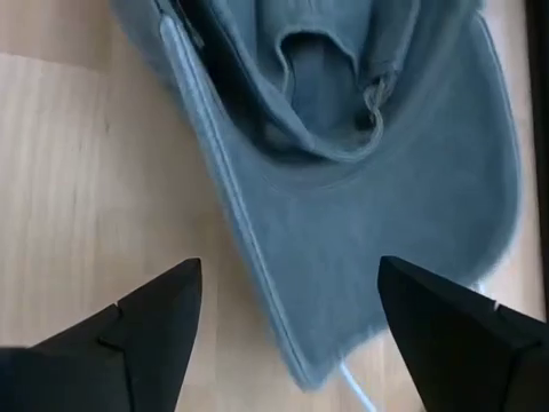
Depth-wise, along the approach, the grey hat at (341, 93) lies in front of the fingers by 8.6 cm.
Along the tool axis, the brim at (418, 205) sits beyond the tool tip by 7.0 cm.
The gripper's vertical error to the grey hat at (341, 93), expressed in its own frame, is 4.5 cm up.
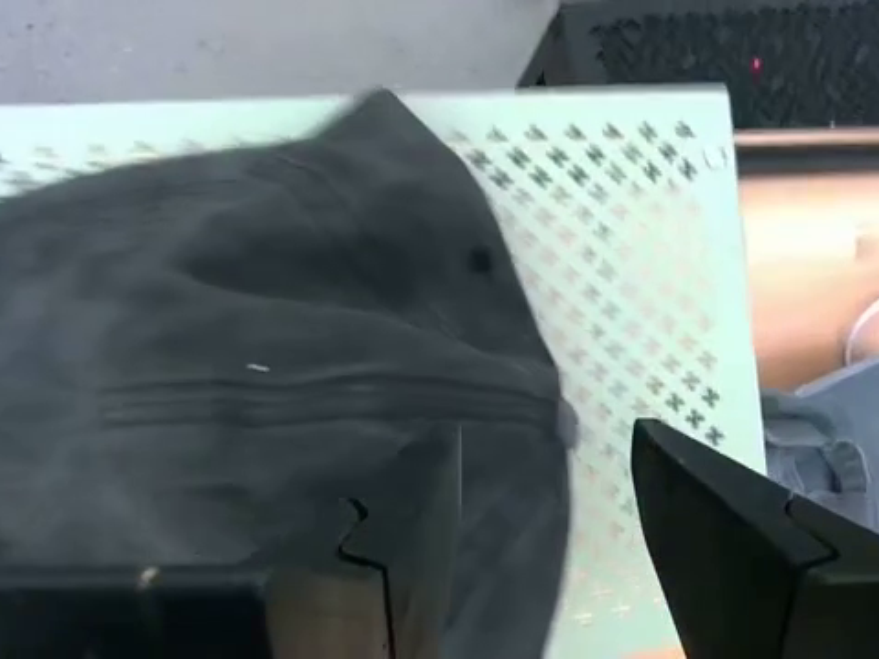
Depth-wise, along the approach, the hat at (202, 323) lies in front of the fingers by 7.8 cm.
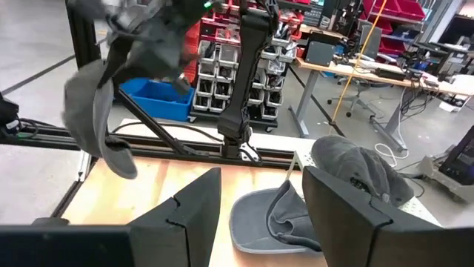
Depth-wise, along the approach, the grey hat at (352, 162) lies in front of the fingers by 30.4 cm.
